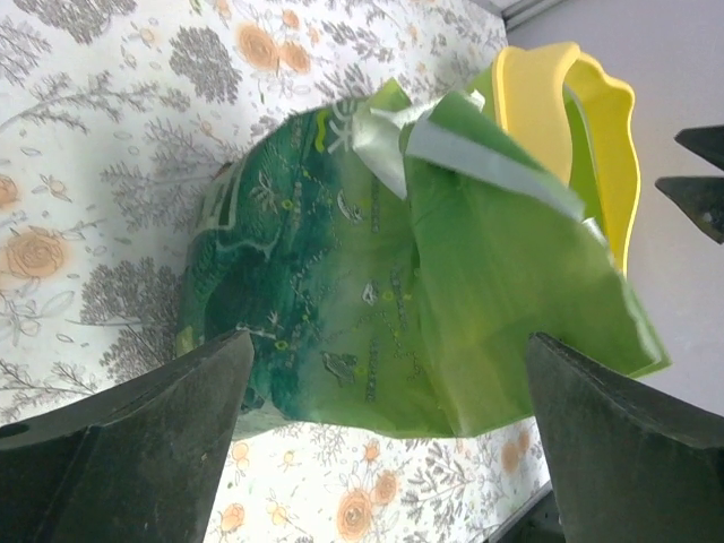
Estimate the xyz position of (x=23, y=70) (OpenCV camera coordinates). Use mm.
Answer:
(-202, -120, 304)

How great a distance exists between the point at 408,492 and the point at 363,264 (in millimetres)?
310

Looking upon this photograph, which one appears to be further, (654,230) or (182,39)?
(654,230)

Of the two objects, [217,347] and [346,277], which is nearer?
[217,347]

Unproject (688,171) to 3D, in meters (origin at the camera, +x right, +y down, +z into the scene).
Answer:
(0.482, -0.148, 0.683)

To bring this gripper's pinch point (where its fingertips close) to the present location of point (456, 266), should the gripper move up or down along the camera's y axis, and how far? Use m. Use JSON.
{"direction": "up", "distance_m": 0.022}

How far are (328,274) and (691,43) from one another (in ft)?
2.370

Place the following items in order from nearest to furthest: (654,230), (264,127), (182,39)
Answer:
1. (182,39)
2. (264,127)
3. (654,230)

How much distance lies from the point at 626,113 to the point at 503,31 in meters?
0.259

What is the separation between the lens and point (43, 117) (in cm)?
30.7

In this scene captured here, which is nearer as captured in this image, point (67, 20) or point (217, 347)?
point (217, 347)

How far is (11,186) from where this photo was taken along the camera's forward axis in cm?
28.9

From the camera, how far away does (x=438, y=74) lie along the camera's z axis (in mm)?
625

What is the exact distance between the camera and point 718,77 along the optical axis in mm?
647

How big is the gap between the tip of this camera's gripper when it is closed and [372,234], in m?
0.109

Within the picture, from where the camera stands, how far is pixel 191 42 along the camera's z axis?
385 millimetres

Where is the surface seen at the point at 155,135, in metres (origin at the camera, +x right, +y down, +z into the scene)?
(-0.145, -0.096, 0.353)

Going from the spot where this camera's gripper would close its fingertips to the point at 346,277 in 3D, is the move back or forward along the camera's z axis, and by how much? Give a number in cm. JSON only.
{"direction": "forward", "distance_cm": 9.9}

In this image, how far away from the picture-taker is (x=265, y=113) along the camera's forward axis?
424mm

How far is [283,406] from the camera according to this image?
0.231 meters

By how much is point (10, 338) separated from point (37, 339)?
0.012m

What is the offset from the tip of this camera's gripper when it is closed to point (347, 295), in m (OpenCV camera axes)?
(-0.015, -0.008, 0.095)

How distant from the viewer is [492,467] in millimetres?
563

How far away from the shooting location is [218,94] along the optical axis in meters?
0.395

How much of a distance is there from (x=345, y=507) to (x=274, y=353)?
0.762 ft

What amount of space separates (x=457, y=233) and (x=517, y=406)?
63mm

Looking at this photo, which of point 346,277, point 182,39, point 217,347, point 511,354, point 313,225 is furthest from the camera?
point 182,39
